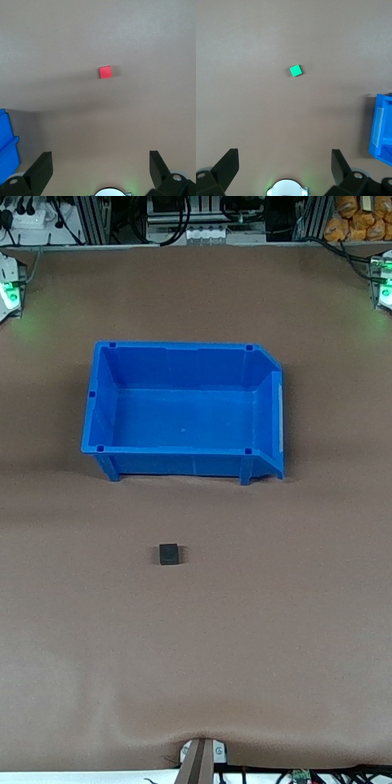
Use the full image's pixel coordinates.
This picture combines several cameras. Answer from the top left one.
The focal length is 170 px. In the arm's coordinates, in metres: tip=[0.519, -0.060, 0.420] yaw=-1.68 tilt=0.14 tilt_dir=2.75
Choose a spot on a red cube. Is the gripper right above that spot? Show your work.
Red cube: pixel (105, 72)
Where the gripper would land: (112, 81)
Error right in the picture ≈ -0.020 m
Error up in the picture ≈ 0.033 m
Picture right, in the arm's axes = (cos(yaw), sin(yaw)) = (cos(-1.68), sin(-1.68)) = (-0.109, -0.994)
Picture up, in the arm's axes = (-sin(yaw), cos(yaw)) = (0.994, -0.109)
Move = error right * picture right + error up * picture up = -0.020 * (-0.109, -0.994) + 0.033 * (0.994, -0.109) = (0.035, 0.016) m
Goal = tip + move = (0.519, -0.060) + (0.035, 0.016) = (0.554, -0.044) m
Distance to move = sqrt(0.035^2 + 0.016^2) = 0.038 m
Lined up (within 0.02 m)? 0.038 >= 0.02, so no
